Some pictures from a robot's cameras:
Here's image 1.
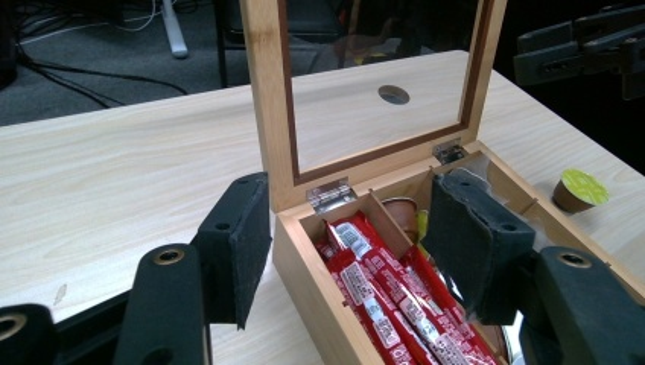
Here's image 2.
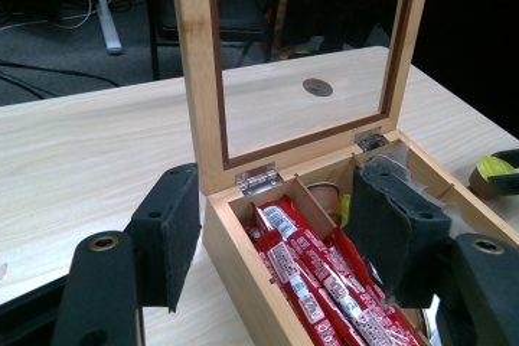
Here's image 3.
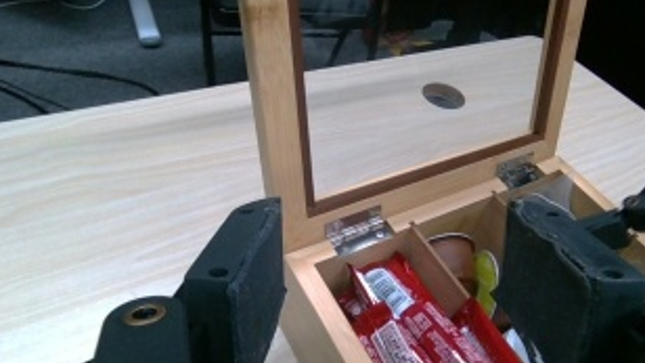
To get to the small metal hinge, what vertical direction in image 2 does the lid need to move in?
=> Down.
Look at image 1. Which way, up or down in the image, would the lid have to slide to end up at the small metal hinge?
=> Down.
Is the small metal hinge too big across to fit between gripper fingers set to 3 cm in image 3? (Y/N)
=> N.
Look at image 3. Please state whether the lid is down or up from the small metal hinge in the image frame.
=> Up.
